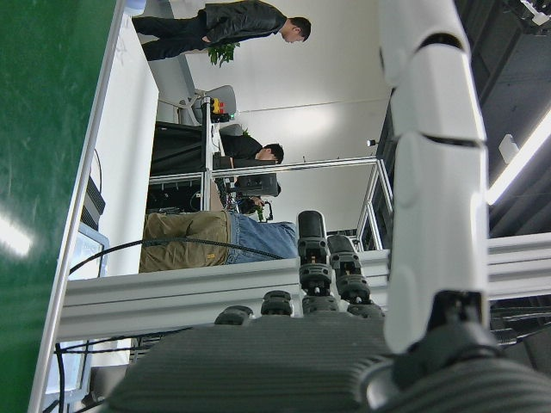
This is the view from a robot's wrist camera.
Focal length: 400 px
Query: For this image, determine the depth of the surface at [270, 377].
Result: Roughly 10.8 centimetres
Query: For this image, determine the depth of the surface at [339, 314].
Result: Roughly 14.2 centimetres
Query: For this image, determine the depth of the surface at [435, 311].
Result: Roughly 10.0 centimetres
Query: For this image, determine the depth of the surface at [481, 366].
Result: Roughly 9.2 centimetres
